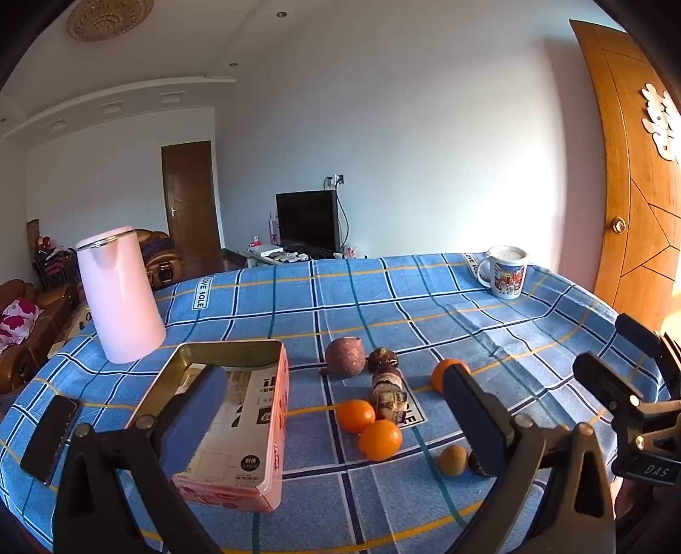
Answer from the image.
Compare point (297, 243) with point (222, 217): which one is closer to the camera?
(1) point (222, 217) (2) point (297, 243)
(2) point (297, 243)
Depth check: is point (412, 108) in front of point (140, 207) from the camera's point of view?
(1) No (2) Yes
(2) Yes
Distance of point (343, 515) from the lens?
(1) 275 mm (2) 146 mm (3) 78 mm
(2) 146 mm
